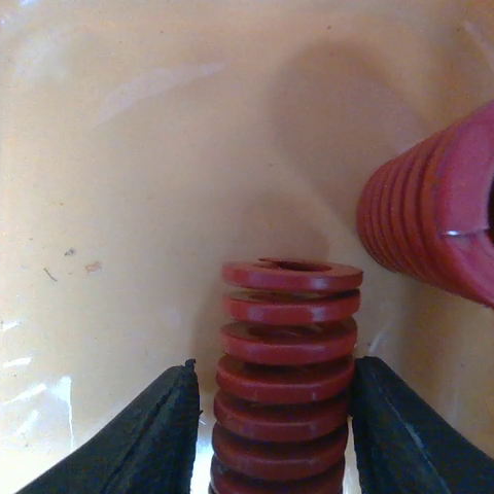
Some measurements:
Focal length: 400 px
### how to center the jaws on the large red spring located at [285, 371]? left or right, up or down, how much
4 mm right / 14 mm up.

